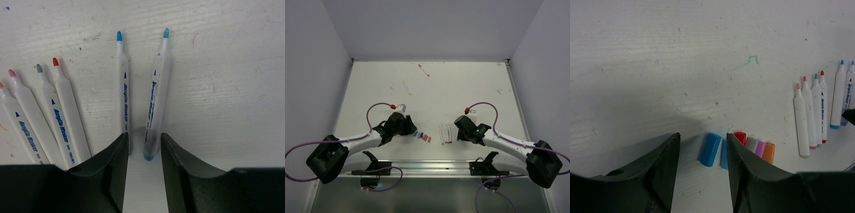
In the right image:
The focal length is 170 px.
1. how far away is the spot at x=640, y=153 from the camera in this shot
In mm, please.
Roughly 140 mm from the viewpoint.
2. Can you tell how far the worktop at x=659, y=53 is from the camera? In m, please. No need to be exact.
Roughly 0.14 m.
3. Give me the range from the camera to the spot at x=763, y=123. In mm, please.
Looks like 207 mm.
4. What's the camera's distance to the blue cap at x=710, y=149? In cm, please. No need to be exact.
About 17 cm.
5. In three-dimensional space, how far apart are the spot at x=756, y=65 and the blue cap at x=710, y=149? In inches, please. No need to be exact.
It's about 4 in.
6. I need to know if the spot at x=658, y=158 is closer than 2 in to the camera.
no
